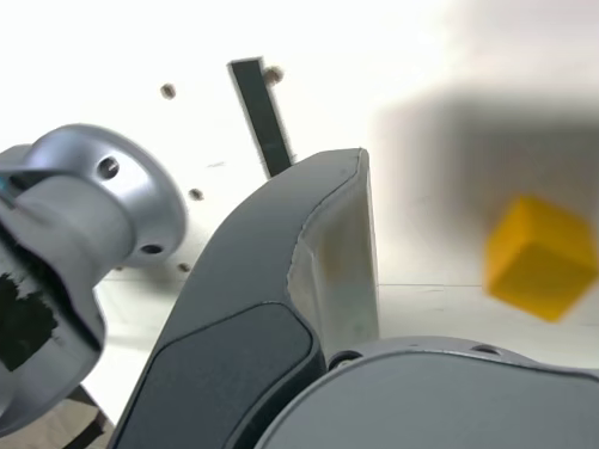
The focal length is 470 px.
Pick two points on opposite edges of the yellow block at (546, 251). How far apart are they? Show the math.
True span ≈ 5.5 cm
Edges: (521, 307), (565, 211)
Span in the image = √((565 − 521)² + (307 − 211)²) = 106 px
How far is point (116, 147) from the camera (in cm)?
27.0
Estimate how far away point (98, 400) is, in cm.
47.7
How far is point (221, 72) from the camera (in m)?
0.239
